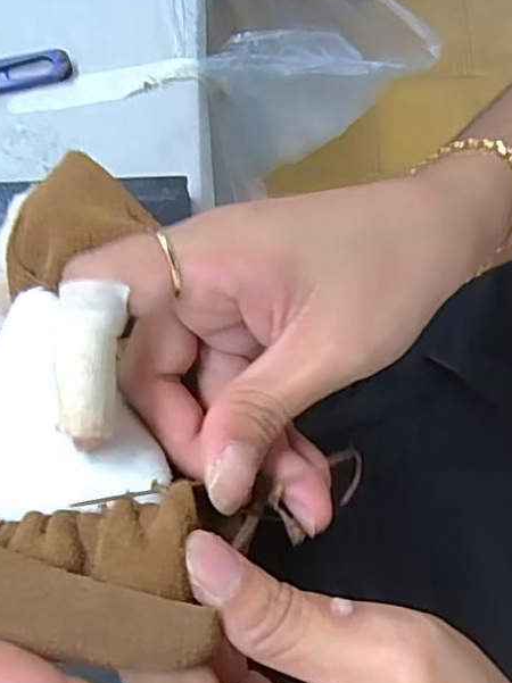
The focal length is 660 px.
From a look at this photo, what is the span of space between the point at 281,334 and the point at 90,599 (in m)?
0.085

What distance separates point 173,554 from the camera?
154 millimetres

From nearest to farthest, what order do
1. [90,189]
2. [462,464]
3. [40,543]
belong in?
[40,543] < [90,189] < [462,464]

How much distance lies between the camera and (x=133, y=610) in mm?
142

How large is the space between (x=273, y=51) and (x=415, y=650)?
0.387 metres

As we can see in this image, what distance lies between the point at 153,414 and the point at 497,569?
26.7 centimetres

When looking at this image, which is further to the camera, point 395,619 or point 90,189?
point 90,189

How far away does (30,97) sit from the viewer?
379 millimetres

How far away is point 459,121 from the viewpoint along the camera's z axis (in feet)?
4.132

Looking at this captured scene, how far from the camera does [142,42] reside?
39.8 centimetres

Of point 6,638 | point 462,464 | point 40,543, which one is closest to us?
point 6,638

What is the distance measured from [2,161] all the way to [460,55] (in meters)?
1.181

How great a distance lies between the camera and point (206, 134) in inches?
15.65

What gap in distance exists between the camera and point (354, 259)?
0.179 m

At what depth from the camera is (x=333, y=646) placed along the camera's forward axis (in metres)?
0.153

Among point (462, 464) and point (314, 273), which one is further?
point (462, 464)

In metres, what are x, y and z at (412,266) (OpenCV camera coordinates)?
(0.041, -0.020, 0.186)

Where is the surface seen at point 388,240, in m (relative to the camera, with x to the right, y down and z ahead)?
(0.034, -0.027, 0.184)

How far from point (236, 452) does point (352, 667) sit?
0.056 meters

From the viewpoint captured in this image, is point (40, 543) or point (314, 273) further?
point (314, 273)

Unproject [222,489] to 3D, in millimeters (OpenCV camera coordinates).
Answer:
(-9, 38, 169)

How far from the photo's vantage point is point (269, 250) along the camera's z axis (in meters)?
0.171
